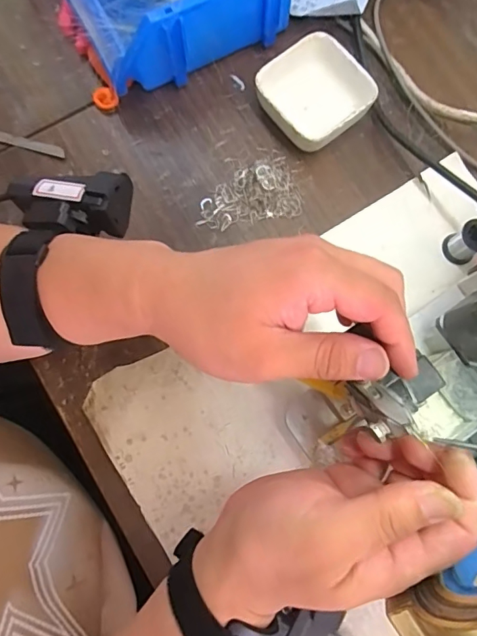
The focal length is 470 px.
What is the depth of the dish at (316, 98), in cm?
41.4
